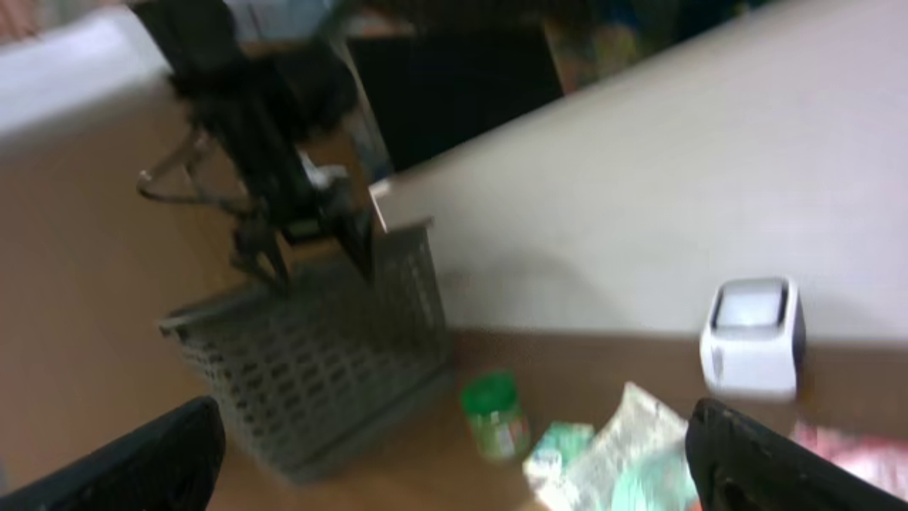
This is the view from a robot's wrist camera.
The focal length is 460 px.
How far off is the green-lidded jar at [490, 402] from whoever took this picture, in mm?
529
I'd like to know the width of the green-lidded jar at [490, 402]. Give it in mm.
62
i need the depth for the grey basket at [322, 361]
Give it in mm.
644
